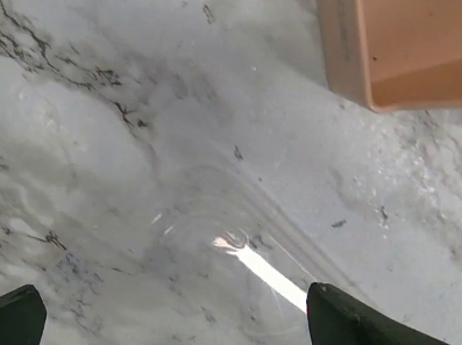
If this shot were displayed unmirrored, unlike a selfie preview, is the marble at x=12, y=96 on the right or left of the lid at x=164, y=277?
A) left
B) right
A
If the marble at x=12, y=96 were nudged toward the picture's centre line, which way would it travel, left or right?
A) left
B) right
B
